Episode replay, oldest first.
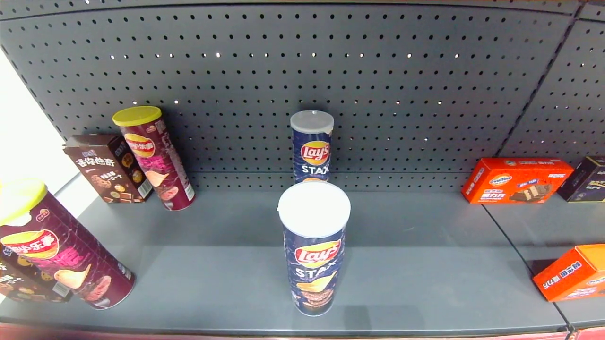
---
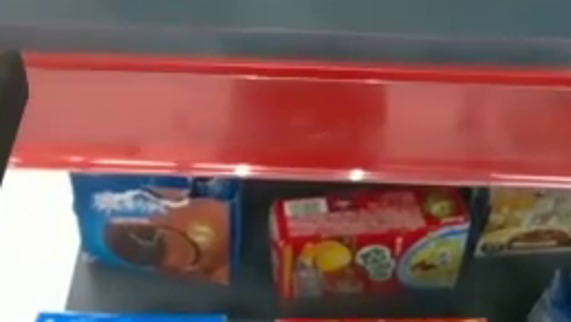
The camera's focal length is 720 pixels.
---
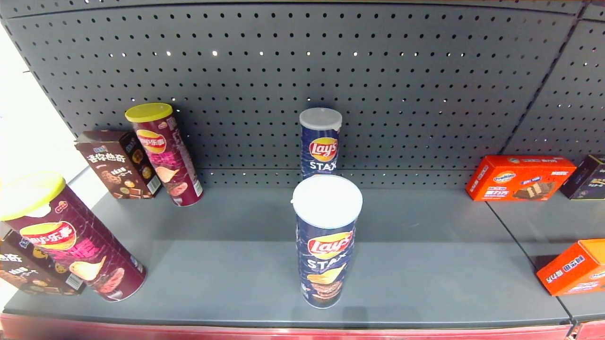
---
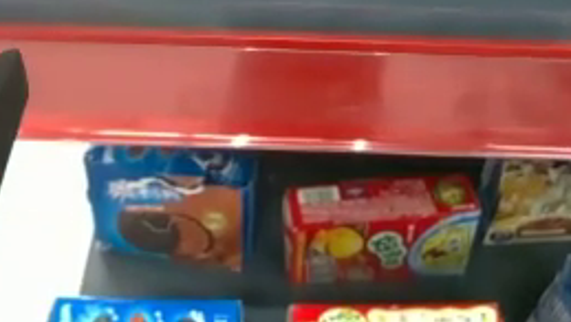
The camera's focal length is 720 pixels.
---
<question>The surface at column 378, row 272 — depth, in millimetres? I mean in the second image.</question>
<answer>Approx. 600 mm</answer>
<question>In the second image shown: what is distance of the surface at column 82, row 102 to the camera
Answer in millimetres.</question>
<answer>Approx. 220 mm</answer>
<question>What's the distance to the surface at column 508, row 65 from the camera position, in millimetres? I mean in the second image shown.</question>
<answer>Approx. 236 mm</answer>
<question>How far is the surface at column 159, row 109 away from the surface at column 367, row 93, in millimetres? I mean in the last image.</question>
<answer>Approx. 67 mm</answer>
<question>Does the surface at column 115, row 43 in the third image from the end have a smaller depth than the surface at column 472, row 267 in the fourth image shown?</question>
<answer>Yep</answer>
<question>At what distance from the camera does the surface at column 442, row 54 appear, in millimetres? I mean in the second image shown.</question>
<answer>Approx. 234 mm</answer>
